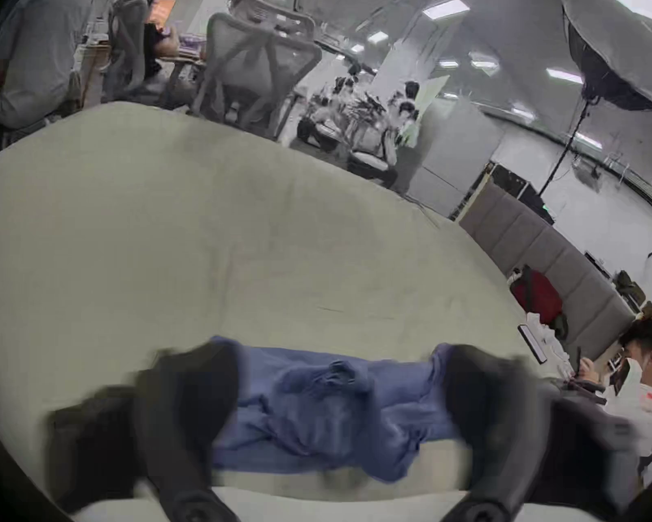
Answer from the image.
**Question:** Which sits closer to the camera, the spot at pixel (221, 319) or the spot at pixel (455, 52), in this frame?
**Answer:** the spot at pixel (221, 319)

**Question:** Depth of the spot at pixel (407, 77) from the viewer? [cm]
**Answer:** 422 centimeters

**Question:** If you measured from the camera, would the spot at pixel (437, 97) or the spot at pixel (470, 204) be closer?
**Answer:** the spot at pixel (470, 204)

